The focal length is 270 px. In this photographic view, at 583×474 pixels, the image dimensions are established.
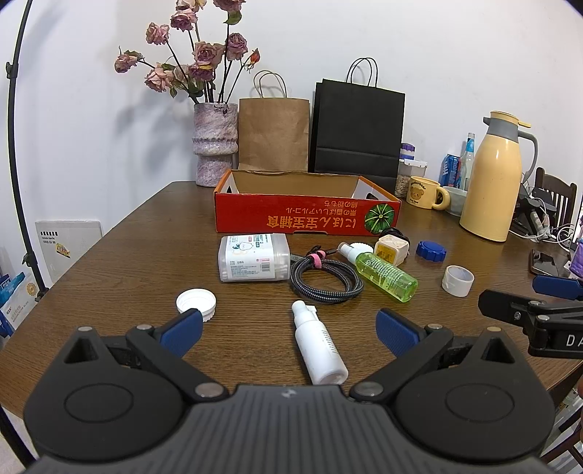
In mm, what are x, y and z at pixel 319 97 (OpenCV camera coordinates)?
(81, -399, 669)

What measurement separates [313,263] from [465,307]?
0.216 metres

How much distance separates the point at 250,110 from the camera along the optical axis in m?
0.721

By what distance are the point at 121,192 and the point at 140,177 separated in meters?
0.101

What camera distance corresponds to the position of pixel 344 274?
34.4cm

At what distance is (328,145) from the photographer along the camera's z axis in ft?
2.346

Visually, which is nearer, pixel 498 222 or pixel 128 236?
pixel 128 236

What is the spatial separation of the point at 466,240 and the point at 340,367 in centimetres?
50.0

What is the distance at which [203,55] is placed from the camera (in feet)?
1.644

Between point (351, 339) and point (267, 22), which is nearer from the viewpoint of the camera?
point (351, 339)

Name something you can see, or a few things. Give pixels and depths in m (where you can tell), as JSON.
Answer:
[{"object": "white ring cap", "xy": [458, 280]}, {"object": "clear cotton-swab box", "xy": [254, 257]}, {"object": "blue cap", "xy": [431, 250], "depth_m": 0.413}, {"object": "coiled braided cable", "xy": [326, 276]}, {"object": "cream charger plug", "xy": [390, 248], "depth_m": 0.377}, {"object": "white spray bottle", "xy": [319, 344], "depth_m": 0.205}]

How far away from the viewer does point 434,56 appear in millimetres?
686

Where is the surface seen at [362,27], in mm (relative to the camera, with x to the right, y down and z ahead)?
(233, -692, 649)

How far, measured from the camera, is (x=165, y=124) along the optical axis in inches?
29.57

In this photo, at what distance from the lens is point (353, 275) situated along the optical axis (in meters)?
0.335

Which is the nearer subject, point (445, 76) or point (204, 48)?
point (204, 48)

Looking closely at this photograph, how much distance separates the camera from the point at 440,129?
0.808 meters

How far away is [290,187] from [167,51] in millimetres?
617
